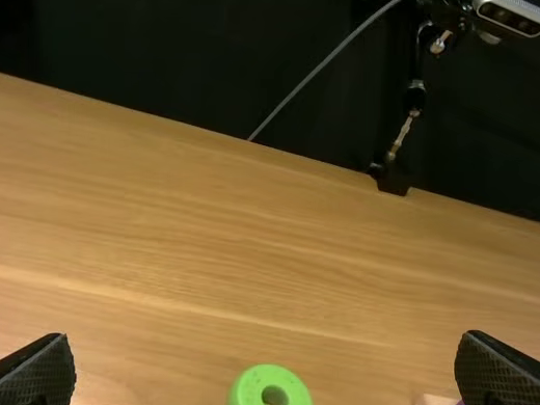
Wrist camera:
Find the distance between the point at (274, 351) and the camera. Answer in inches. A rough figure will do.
The point at (274, 351) sits about 12 in away.
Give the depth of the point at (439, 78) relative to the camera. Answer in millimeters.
About 707 mm.
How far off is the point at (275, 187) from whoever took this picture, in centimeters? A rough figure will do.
Roughly 52 cm.
